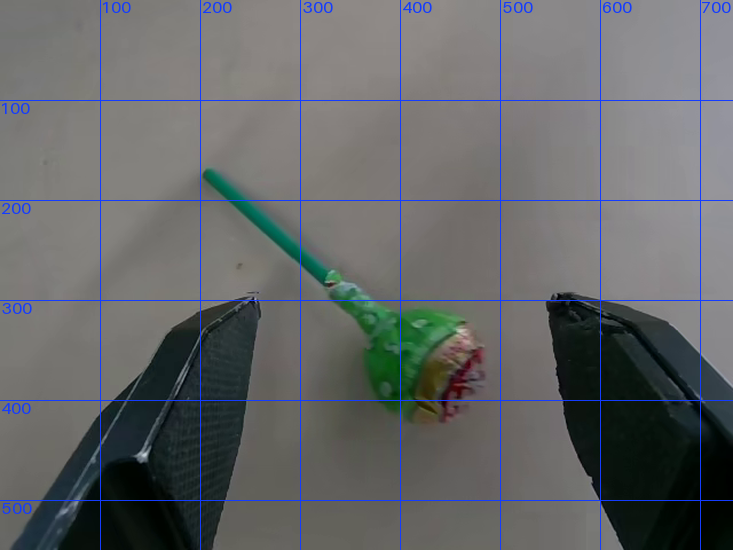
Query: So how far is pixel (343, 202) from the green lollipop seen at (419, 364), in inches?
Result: 2.1
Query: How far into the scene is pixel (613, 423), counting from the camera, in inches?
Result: 2.8
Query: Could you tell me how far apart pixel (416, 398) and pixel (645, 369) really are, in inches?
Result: 1.8
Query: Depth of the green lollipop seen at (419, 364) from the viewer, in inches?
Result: 3.9
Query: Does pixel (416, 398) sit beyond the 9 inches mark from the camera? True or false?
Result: false
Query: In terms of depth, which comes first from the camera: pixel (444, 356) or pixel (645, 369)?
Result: pixel (645, 369)
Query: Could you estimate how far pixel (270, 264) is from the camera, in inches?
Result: 5.0
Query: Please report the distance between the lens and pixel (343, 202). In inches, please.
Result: 5.1
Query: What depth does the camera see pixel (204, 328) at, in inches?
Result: 2.9
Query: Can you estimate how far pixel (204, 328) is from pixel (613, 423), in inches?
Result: 2.7
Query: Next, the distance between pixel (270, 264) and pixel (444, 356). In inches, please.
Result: 2.2
